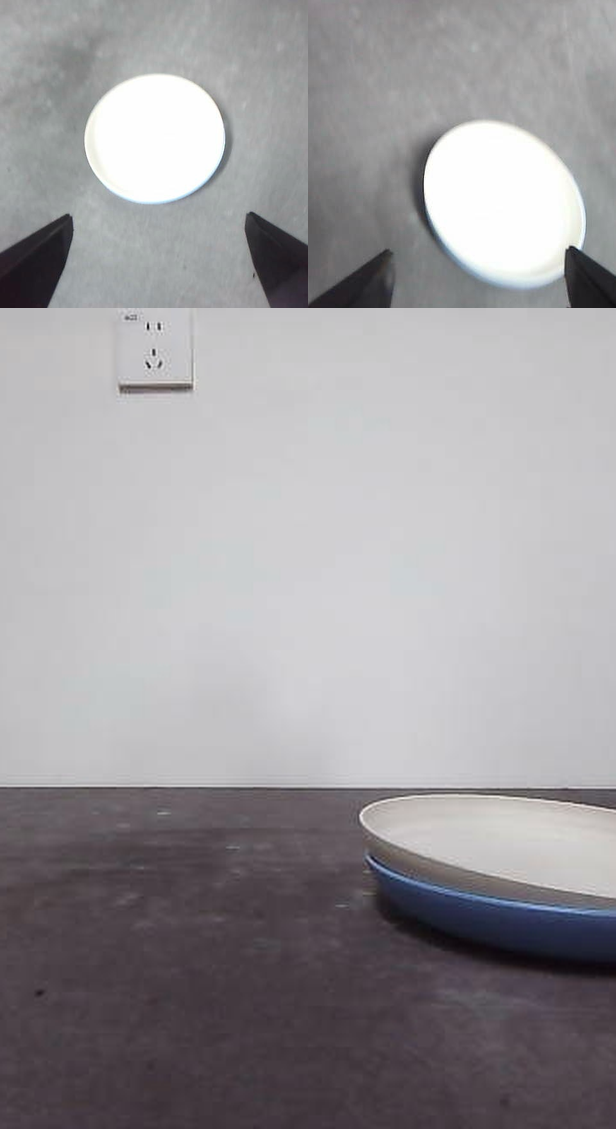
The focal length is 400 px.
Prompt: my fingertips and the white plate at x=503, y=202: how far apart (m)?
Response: 0.359

